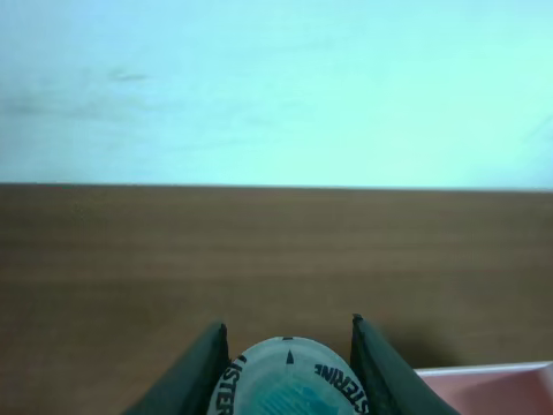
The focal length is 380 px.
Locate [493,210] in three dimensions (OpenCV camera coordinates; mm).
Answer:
(349, 5, 583)

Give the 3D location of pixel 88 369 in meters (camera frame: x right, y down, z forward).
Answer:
(-0.187, 0.161, 0.378)

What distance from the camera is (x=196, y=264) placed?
46.5cm

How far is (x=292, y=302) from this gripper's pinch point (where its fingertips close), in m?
0.36

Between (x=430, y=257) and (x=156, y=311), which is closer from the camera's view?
(x=156, y=311)

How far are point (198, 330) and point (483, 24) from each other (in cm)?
45.3

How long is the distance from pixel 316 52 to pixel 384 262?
0.28 meters

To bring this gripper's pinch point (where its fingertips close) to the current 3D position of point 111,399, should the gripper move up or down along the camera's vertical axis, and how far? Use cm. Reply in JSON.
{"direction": "down", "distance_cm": 15.0}

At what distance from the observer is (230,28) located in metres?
0.38

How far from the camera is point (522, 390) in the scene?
0.35 meters

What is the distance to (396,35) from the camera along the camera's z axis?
393 mm

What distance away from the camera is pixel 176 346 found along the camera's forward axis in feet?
1.32

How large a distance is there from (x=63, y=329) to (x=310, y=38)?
1.312 feet

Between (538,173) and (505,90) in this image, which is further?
(538,173)

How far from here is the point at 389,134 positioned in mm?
502

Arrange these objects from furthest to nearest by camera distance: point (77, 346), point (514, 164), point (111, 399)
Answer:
point (514, 164) > point (77, 346) > point (111, 399)

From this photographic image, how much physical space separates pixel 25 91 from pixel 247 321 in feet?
1.14

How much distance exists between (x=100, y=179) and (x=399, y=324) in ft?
1.44

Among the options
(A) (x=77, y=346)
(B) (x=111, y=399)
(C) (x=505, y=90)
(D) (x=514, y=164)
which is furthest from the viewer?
(D) (x=514, y=164)

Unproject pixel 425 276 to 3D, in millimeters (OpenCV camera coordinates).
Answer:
(200, 92, 491)

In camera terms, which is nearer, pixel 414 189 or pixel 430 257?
pixel 430 257

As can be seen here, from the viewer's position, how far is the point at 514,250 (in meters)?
0.53

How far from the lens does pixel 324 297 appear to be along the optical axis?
1.489ft

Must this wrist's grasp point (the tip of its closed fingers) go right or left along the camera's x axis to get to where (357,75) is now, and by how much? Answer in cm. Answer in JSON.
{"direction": "right", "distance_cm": 9.1}

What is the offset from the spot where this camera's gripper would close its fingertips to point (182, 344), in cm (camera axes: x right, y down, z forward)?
(-10.3, 11.2, 30.7)

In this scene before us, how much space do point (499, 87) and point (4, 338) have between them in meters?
0.63

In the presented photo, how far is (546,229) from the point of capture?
0.57 metres
